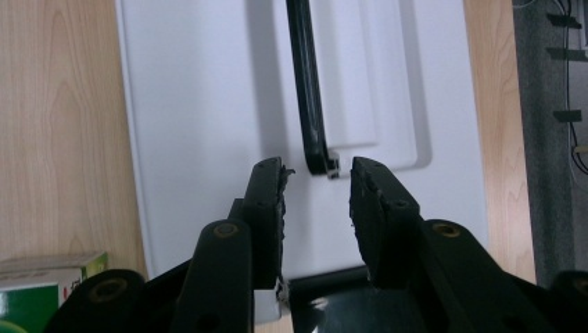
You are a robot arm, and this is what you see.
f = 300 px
From where the picture was taken, the carton at pixel (42, 292) is about 6.9 inches away.
From where the picture was taken, the surface at (486, 171) is about 13.3 inches away.
From where the picture was taken, the surface at (573, 33) is about 46.3 inches away.
From where the picture was taken, the surface at (82, 204) is about 9.7 inches away.
From where the picture was taken, the surface at (513, 61) is about 13.8 inches away.
From where the picture was taken, the surface at (570, 17) is about 46.3 inches away.
